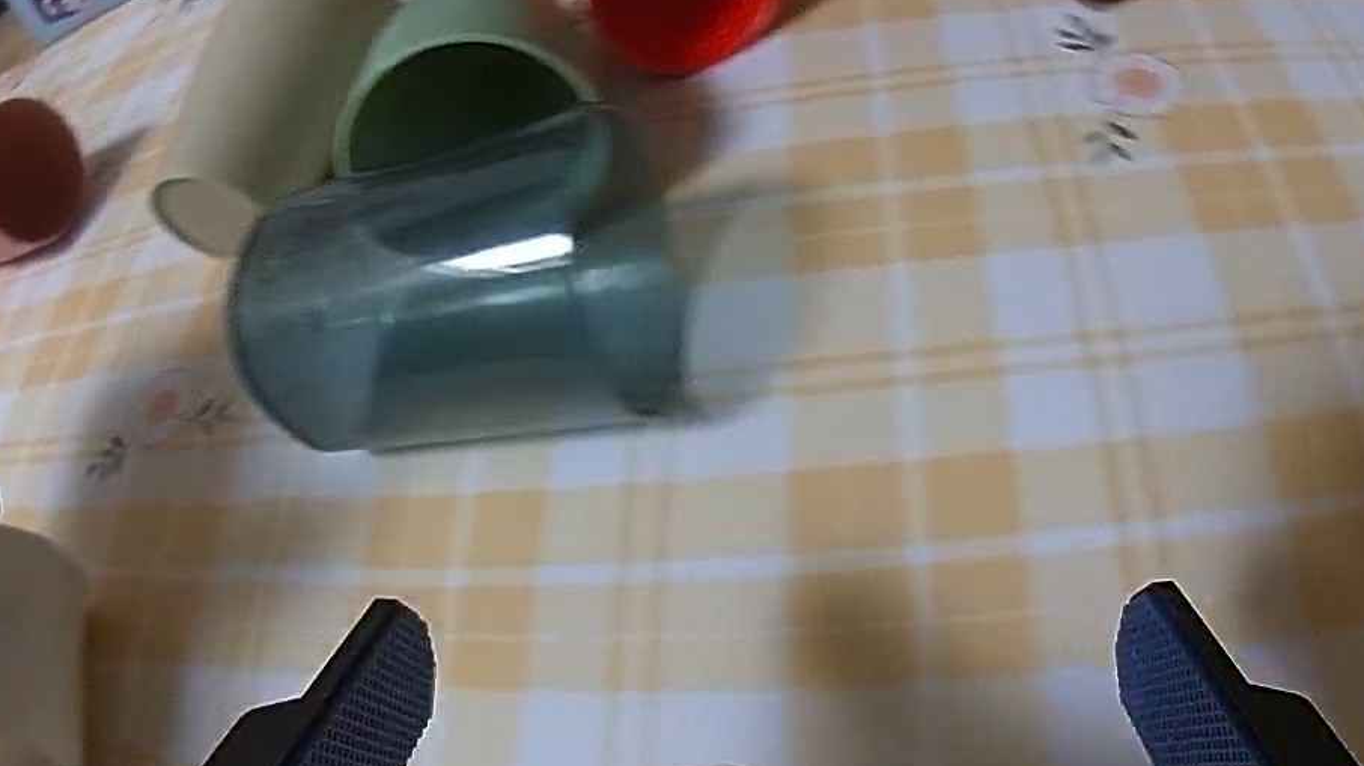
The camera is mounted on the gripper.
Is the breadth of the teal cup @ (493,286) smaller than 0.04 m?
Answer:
No
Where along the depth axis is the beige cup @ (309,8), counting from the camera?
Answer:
Approximately 0.271 m
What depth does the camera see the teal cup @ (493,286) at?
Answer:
Approximately 0.173 m
